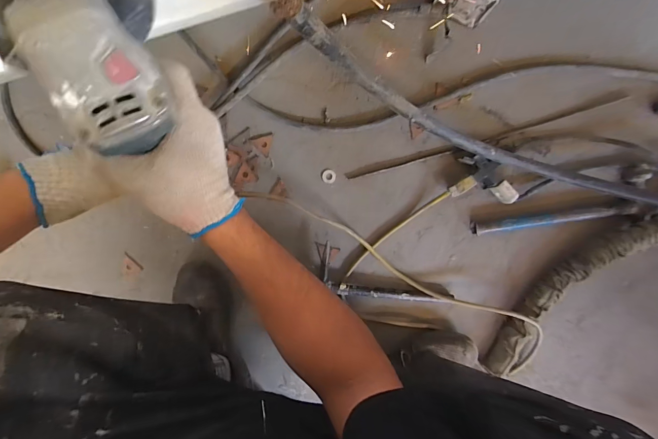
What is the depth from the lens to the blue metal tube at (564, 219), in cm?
61.0
